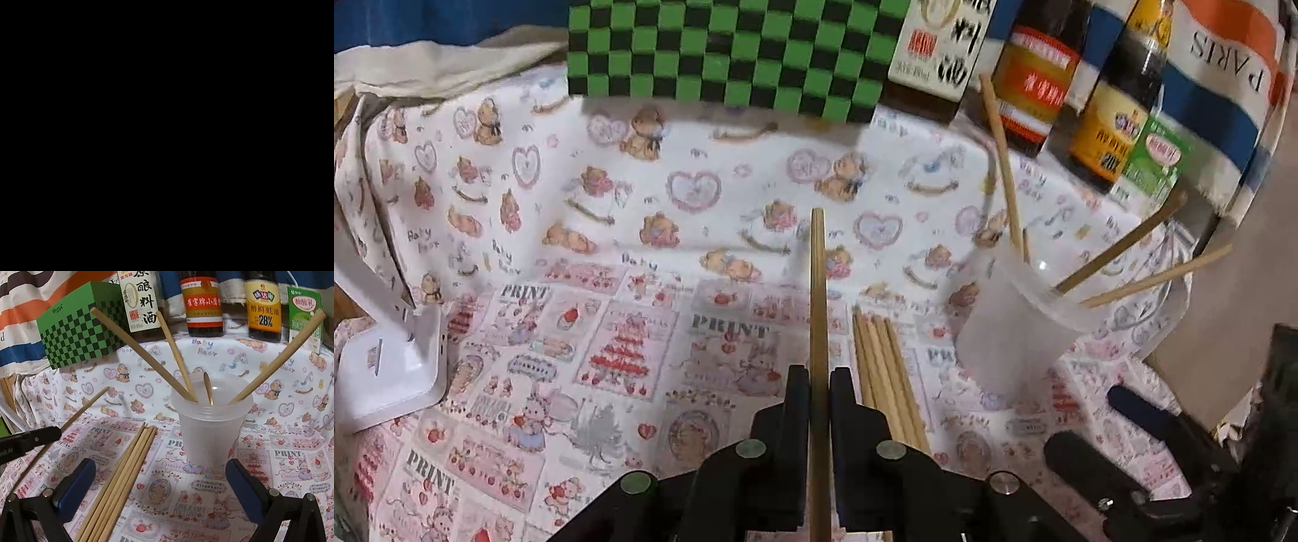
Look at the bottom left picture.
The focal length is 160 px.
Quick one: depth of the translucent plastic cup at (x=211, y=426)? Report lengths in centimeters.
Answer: 14.4 cm
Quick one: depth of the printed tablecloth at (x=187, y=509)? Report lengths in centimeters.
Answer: 14.4 cm
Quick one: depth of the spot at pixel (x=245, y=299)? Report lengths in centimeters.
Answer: 18.5 cm
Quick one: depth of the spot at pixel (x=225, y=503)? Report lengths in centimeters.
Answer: 14.1 cm
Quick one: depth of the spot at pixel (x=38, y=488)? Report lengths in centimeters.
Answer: 16.5 cm
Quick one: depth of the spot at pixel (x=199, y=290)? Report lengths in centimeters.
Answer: 17.9 cm
